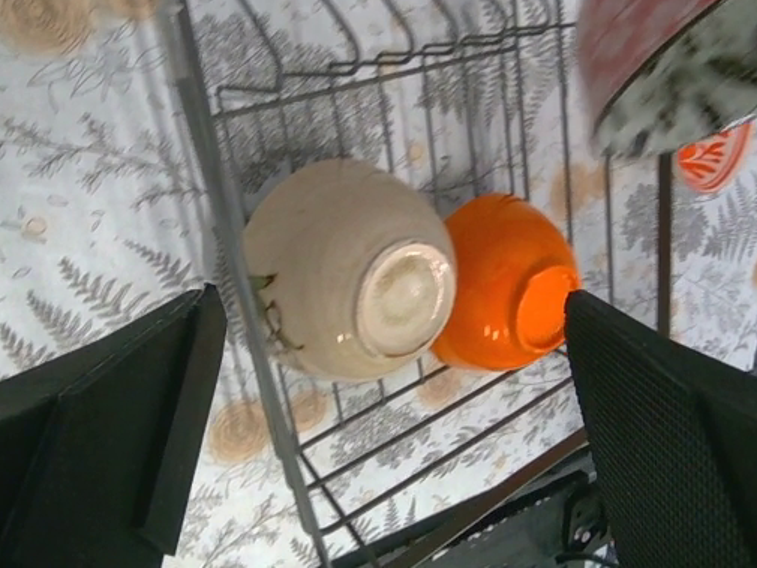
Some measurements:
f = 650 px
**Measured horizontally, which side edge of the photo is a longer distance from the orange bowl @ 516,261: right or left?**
left

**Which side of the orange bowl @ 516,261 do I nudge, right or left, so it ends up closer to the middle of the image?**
right

